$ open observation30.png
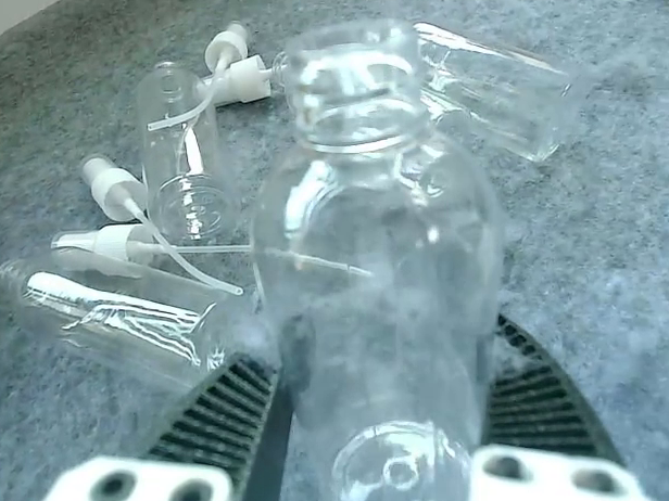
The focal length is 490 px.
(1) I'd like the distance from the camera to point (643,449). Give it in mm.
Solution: 160
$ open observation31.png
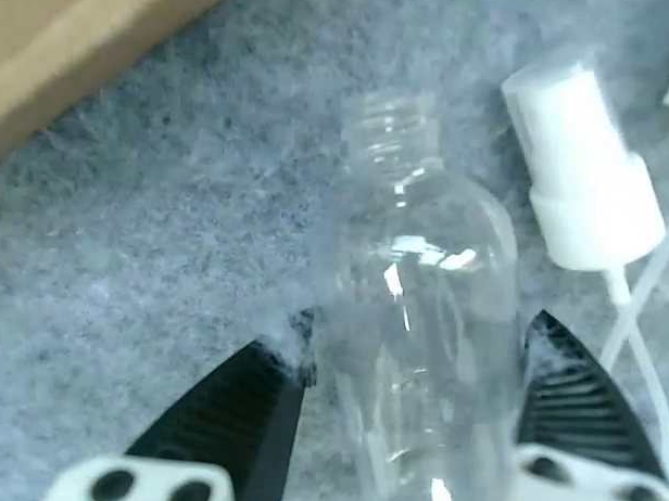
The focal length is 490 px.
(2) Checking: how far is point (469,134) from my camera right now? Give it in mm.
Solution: 116
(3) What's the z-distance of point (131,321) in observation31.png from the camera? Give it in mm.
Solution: 143
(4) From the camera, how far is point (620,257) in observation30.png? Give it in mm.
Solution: 198
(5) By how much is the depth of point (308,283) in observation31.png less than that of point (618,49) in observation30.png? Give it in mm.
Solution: 128
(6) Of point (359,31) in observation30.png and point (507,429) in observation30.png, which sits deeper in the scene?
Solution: point (359,31) in observation30.png
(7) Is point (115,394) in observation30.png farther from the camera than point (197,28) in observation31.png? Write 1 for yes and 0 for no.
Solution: 1
